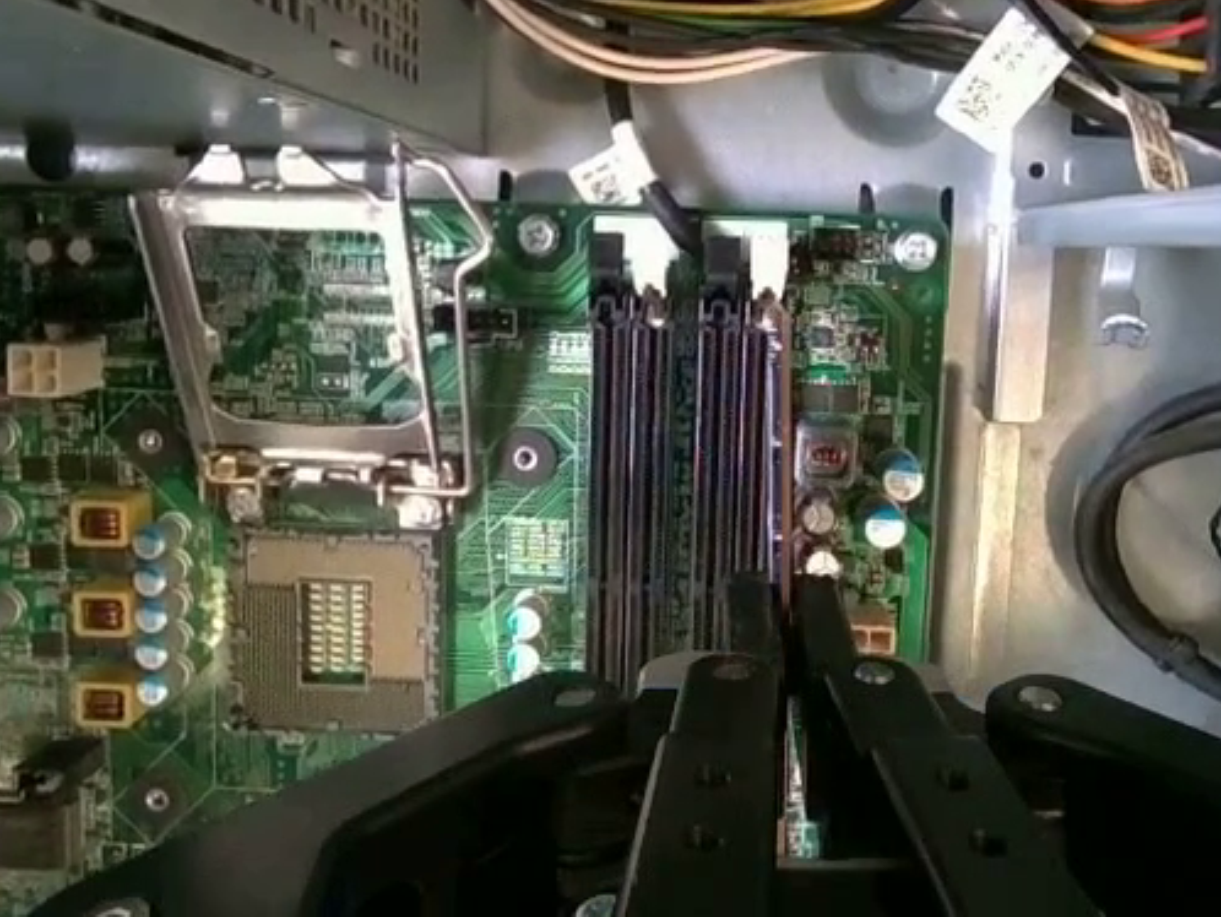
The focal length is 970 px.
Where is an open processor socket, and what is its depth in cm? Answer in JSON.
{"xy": [324, 626], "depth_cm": 19.3}
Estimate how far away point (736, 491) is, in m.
0.184
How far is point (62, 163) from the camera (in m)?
0.191
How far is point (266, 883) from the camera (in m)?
0.075
